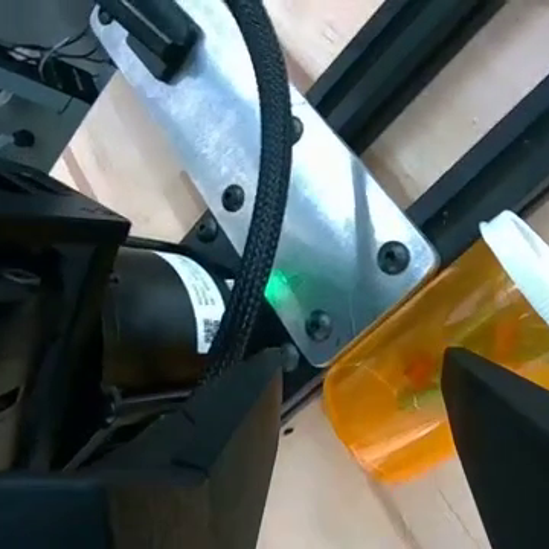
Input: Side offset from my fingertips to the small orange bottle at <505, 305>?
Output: About 1.3 in right.
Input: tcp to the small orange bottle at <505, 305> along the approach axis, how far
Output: Approximately 0.3 in.
